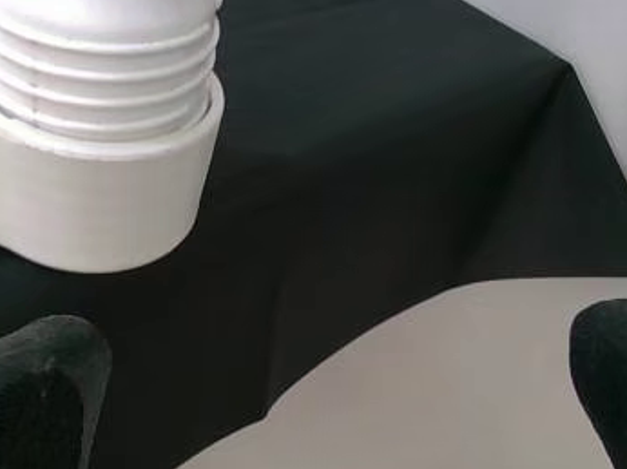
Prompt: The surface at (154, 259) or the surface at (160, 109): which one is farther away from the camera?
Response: The surface at (154, 259).

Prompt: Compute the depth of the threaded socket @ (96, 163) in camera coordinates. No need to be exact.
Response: 0.18 m.

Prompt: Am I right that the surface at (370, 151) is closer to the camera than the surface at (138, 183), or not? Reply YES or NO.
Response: NO.

